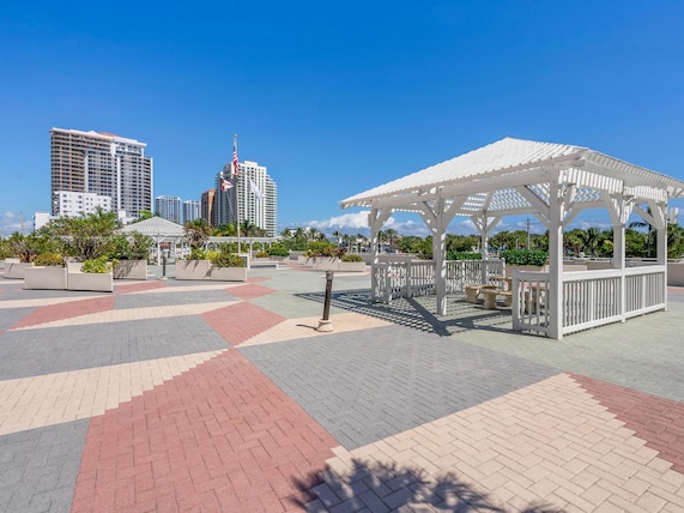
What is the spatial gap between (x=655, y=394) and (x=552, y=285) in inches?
106

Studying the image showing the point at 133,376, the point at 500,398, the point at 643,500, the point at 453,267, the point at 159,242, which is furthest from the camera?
the point at 159,242

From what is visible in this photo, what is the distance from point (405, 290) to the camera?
11040mm

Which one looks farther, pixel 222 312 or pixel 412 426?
pixel 222 312

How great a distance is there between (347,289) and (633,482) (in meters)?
11.6

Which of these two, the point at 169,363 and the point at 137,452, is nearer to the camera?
the point at 137,452

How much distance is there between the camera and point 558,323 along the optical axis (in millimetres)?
6136

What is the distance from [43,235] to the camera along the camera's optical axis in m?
18.3

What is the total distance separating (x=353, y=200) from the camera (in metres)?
10.6

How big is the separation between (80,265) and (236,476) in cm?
1659

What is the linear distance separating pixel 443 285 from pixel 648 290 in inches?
195

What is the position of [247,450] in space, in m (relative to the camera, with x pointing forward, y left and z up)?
(2.81, 0.75, -1.54)

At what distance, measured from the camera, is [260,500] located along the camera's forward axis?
2215 mm

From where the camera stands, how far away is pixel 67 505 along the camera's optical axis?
221cm

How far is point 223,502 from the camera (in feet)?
7.25

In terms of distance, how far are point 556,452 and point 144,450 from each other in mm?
3259

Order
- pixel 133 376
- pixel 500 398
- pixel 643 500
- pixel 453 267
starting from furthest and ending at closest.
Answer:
pixel 453 267 → pixel 133 376 → pixel 500 398 → pixel 643 500

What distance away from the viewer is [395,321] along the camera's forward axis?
25.5 feet

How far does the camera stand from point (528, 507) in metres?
2.11

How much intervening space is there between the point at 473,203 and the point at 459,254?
859cm

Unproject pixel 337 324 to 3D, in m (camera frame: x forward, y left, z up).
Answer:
(7.51, 0.10, -1.45)

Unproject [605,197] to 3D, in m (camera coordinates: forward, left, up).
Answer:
(7.41, -5.66, 1.27)

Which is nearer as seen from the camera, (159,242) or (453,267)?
(453,267)
